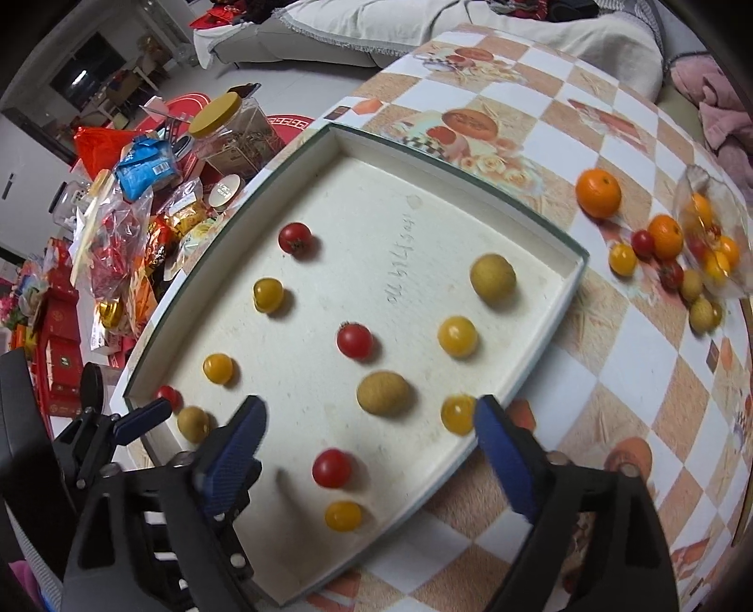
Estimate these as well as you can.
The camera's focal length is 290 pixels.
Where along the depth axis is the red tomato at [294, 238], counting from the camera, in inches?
About 7.1 inches
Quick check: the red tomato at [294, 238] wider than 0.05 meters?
No
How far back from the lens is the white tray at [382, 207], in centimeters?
About 19.3 centimeters
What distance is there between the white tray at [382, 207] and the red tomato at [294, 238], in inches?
About 2.6 inches
